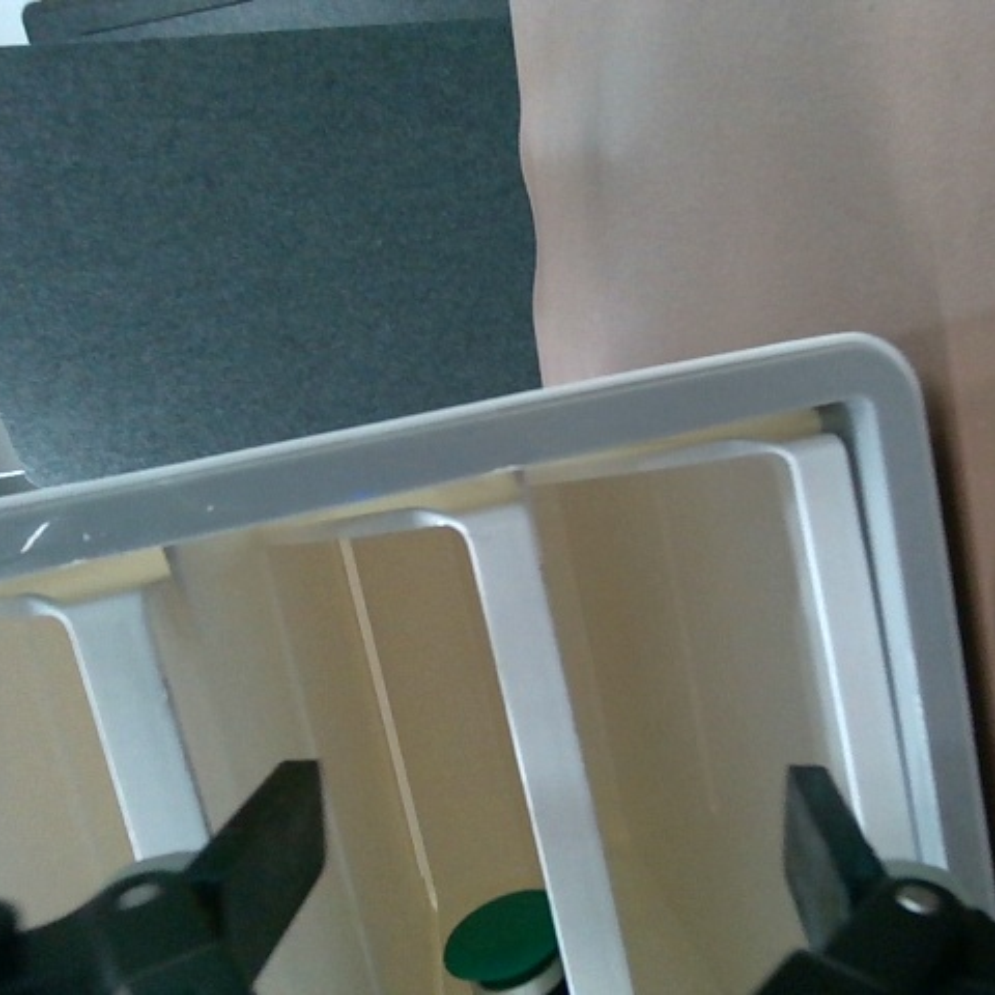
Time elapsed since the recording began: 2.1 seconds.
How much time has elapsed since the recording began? 2.1 seconds.
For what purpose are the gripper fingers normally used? They are normally used for grasping and holding objects.
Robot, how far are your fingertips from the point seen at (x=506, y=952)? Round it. 4in
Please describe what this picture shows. The picture shows a grey-rimmed container divided into compartments with tan interiors, one of which holds an object with a round green top, with a dark grey sheet beyond the container and black gripper fingers at the lower edge.
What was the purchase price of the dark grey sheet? The price of the sheet cannot be determined from the photo.
